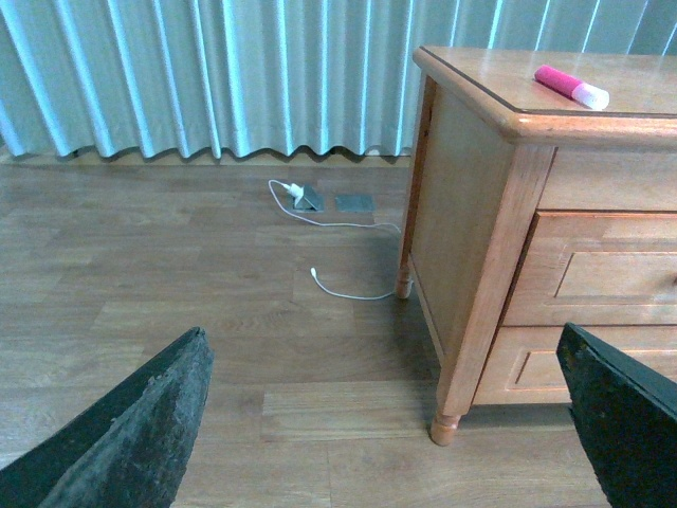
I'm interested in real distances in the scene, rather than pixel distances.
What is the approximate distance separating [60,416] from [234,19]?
1191mm

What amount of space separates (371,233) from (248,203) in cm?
41.7

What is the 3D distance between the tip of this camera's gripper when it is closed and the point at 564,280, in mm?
436

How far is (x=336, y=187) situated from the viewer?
1.468 meters

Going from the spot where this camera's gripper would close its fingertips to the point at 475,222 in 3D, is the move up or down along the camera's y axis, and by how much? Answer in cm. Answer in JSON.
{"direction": "up", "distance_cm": 6.4}

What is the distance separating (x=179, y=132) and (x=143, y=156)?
170 mm

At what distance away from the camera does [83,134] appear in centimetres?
149.4

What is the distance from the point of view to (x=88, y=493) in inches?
2.48

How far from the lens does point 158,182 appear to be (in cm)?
145.5

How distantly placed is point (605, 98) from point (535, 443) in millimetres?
534

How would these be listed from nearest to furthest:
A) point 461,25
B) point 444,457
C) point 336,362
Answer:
point 444,457
point 336,362
point 461,25

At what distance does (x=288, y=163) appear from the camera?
1.641m

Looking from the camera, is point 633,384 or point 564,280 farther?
point 564,280

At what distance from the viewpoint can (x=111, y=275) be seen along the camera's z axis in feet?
3.316

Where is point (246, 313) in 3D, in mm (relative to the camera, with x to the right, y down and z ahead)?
(-198, 116, 917)

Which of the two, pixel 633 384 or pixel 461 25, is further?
pixel 461 25

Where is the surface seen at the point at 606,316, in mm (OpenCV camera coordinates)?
(319, 67, 497)

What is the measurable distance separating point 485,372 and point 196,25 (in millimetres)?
1303

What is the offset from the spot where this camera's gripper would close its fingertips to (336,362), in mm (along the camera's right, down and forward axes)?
(-12, 174, 707)

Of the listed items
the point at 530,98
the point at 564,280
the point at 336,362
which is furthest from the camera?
the point at 336,362

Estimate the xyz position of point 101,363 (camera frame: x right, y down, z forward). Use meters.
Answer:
(-0.448, 0.194, 0.791)

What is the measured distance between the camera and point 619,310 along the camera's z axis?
0.492 m

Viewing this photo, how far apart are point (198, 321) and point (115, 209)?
0.618 meters

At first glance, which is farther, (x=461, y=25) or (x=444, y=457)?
(x=461, y=25)

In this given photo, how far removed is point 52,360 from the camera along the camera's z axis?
79.4 centimetres

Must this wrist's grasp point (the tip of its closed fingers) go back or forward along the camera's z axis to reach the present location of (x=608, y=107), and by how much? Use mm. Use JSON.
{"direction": "forward", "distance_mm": 269}

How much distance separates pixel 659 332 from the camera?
0.512 metres
